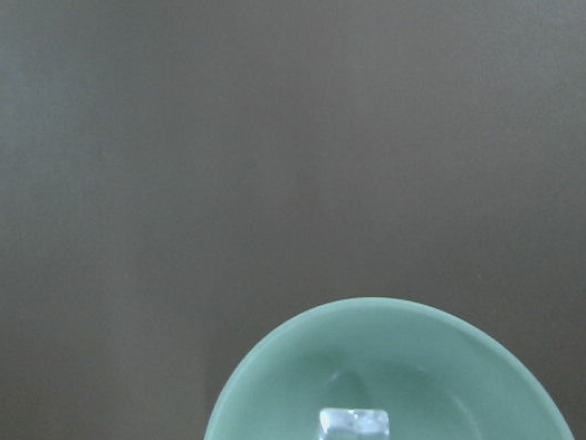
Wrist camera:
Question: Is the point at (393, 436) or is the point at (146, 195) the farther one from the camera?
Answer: point at (146, 195)

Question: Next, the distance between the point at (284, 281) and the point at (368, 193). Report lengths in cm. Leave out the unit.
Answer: 6.2

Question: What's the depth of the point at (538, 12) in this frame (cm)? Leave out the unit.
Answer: 24.8

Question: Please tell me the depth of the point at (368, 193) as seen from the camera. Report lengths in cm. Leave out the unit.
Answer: 25.8

